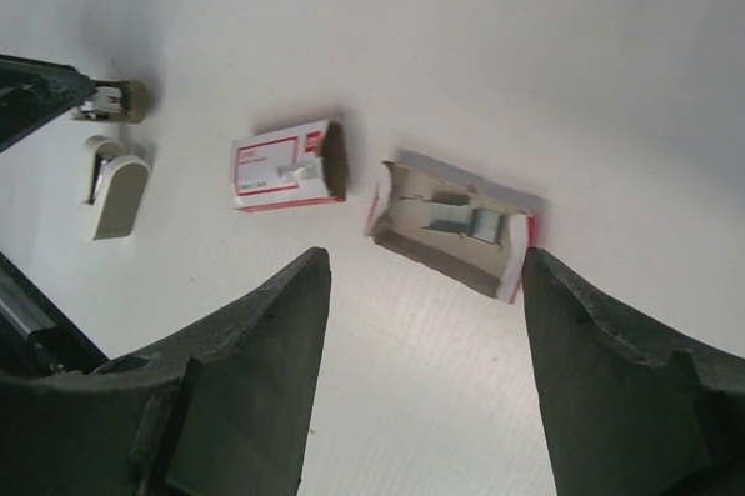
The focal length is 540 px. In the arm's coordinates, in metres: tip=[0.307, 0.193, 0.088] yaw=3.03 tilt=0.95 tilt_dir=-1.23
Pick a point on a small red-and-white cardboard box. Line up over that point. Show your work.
Small red-and-white cardboard box: pixel (289, 161)
Going straight down, the gripper lands at: (527, 227)
Error right in the picture ≈ -0.119 m
Error up in the picture ≈ 0.027 m
Picture right, in the arm's axes = (cos(yaw), sin(yaw)) = (cos(3.03), sin(3.03)) = (-0.994, 0.111)
Picture up, in the arm's axes = (-sin(yaw), cos(yaw)) = (-0.111, -0.994)
Move = error right × picture right + error up × picture up = -0.119 × (-0.994, 0.111) + 0.027 × (-0.111, -0.994) = (0.115, -0.040) m
New position = tip + move = (0.307, 0.193) + (0.115, -0.040) = (0.422, 0.153) m
Distance to move = √(0.115² + (-0.040)²) = 0.122 m
Lined up before the move (within 0.02 m)? 0.122 ≥ 0.02, so no
